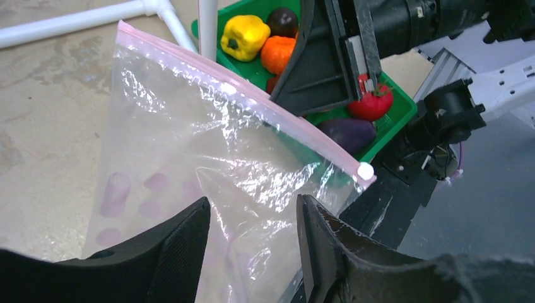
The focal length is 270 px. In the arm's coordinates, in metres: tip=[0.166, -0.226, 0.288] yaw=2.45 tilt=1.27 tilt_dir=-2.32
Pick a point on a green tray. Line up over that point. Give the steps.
Green tray: at (251, 71)
Spot straight below the gripper: (227, 245)
Offset right in the picture ≈ 0.022 m
Offset up in the picture ≈ 0.318 m
Picture right, in the arm's axes = (cos(yaw), sin(yaw)) = (cos(2.45), sin(2.45)) = (-0.770, 0.638)
Picture up, in the arm's axes = (-sin(yaw), cos(yaw)) = (-0.638, -0.770)
Move = offset right × picture right + offset up × picture up = 0.022 × (-0.770, 0.638) + 0.318 × (-0.638, -0.770) = (-0.220, -0.231) m
Target = tip + move = (0.166, -0.226) + (-0.220, -0.231) = (-0.054, -0.457) m
Distance to move = √((-0.220)² + (-0.231)²) = 0.319 m
Lined up already (within 0.02 m)? 0.319 ≥ 0.02, so no
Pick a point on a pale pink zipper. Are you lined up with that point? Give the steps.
Pale pink zipper: at (294, 125)
Spot straight below the gripper: (227, 245)
Offset right in the picture ≈ 0.035 m
Offset up in the picture ≈ 0.073 m
Picture right, in the arm's axes = (cos(yaw), sin(yaw)) = (cos(2.45), sin(2.45)) = (-0.770, 0.638)
Picture up, in the arm's axes = (-sin(yaw), cos(yaw)) = (-0.638, -0.770)
Move = offset right × picture right + offset up × picture up = 0.035 × (-0.770, 0.638) + 0.073 × (-0.638, -0.770) = (-0.074, -0.034) m
Target = tip + move = (0.166, -0.226) + (-0.074, -0.034) = (0.092, -0.260) m
Distance to move = √((-0.074)² + (-0.034)²) = 0.081 m
Lined up (within 0.02 m)? 0.081 ≥ 0.02, so no
